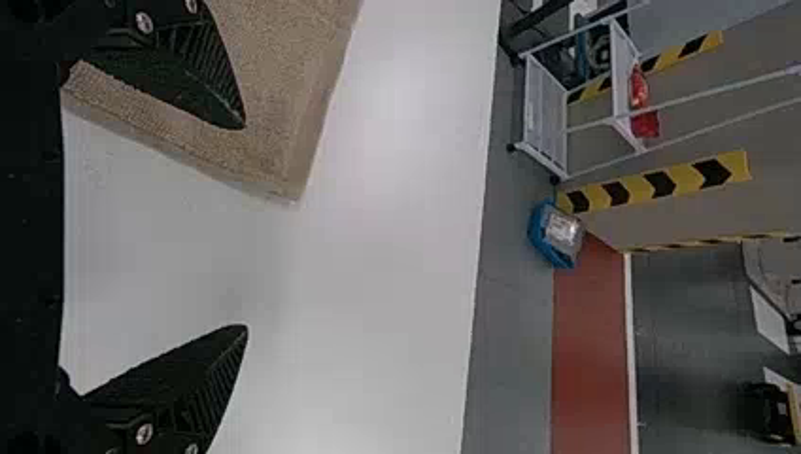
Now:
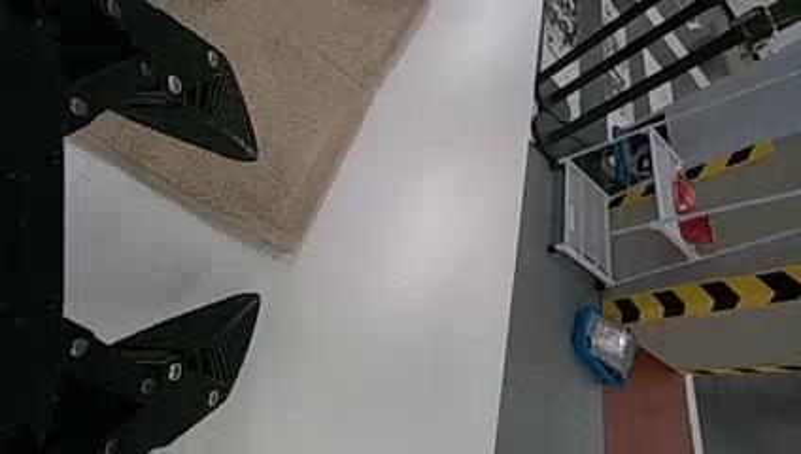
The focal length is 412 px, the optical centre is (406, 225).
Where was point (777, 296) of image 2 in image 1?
[707, 181]
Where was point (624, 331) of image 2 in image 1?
[574, 221]
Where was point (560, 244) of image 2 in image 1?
[519, 143]
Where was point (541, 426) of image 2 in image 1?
[500, 308]
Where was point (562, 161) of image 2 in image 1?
[522, 56]
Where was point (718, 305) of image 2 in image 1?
[658, 192]
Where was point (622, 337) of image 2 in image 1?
[573, 226]
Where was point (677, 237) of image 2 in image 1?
[627, 132]
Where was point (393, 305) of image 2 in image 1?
[386, 234]
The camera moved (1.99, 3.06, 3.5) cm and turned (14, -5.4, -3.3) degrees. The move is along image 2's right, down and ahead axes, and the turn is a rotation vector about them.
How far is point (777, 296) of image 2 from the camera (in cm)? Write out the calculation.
Match in image 1: (707, 181)
Lens distortion: small
Corrected for the turn = (707, 181) rotated by (-14, 5.4, 3.3) degrees = (774, 303)
Parallax in y = 303 − 296 = 7 px, too small to triangulate
Estimated depth ≈ 150.1 cm
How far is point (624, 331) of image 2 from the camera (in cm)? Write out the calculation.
Match in image 1: (574, 221)
Lens distortion: small
Corrected for the turn = (574, 221) rotated by (-14, 5.4, 3.3) degrees = (625, 338)
Parallax in y = 338 − 331 = 7 px, too small to triangulate
Estimated depth ≈ 176.7 cm
